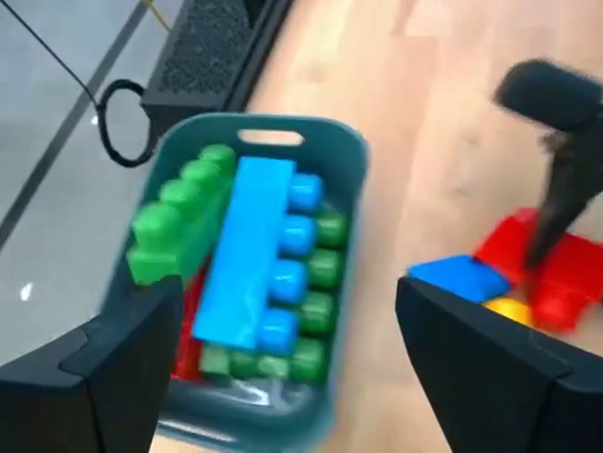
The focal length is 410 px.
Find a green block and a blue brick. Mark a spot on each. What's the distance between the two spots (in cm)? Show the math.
Green block: at (177, 223), depth: about 23.4 cm
Blue brick: at (463, 276), depth: about 25.0 cm
Gap in the image plane: about 17.5 cm
Depth gap = 25.0 - 23.4 = 1.6 cm
Total distance = sqrt(gap in the image plane^2 + depth gap^2) = sqrt(17.5^2 + 1.6^2) = 17.6 cm
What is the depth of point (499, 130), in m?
0.321
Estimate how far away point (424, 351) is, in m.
0.095
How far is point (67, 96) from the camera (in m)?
1.805
